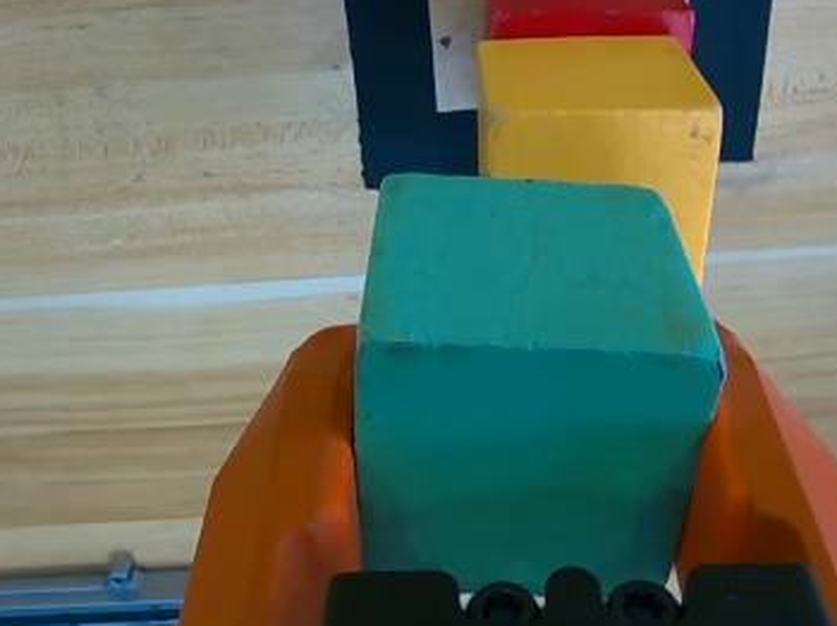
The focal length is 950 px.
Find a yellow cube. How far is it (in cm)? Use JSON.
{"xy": [601, 139], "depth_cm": 15.6}
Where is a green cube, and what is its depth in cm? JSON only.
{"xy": [517, 378], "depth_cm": 10.6}
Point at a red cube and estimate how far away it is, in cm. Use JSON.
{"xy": [589, 1], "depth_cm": 19.0}
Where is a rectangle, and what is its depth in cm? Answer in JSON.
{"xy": [383, 8], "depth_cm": 22.3}
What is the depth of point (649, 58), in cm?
17.3
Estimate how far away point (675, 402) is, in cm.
10.7
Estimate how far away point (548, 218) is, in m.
0.12
